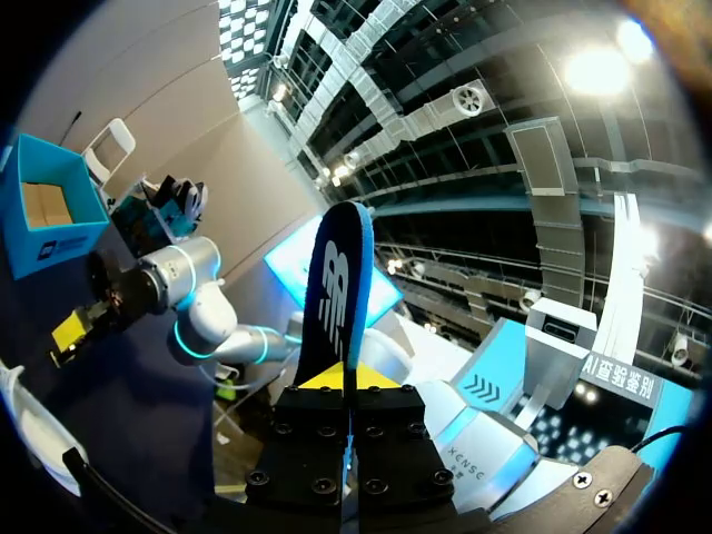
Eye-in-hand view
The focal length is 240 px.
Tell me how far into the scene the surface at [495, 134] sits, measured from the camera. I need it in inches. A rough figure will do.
120 in or so.
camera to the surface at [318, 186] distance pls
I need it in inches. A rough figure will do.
About 292 in from the camera.
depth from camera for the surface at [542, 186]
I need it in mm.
About 2880 mm.
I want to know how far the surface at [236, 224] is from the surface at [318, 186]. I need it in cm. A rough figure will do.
Close to 594 cm.
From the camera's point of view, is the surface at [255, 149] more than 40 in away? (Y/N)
Y.
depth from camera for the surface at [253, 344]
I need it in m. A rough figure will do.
The camera is 0.46 m from the surface at [253, 344].
